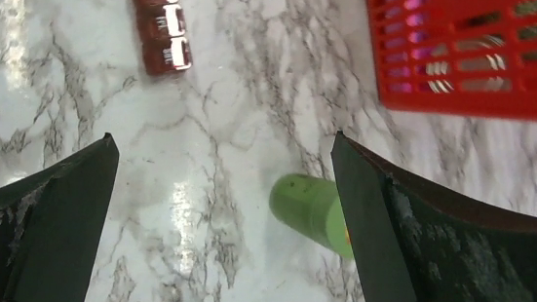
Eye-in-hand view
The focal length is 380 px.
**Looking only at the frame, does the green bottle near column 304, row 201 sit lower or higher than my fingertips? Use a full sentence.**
The green bottle near column 304, row 201 is lower in the frame.

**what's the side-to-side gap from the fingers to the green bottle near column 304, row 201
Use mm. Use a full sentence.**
Compared with the fingertips, the green bottle near column 304, row 201 sits off to the side by 57 mm right.

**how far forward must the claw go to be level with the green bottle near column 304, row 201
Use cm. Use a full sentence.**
The gripper's remaining advance to be level with the green bottle near column 304, row 201 is 4.7 cm.

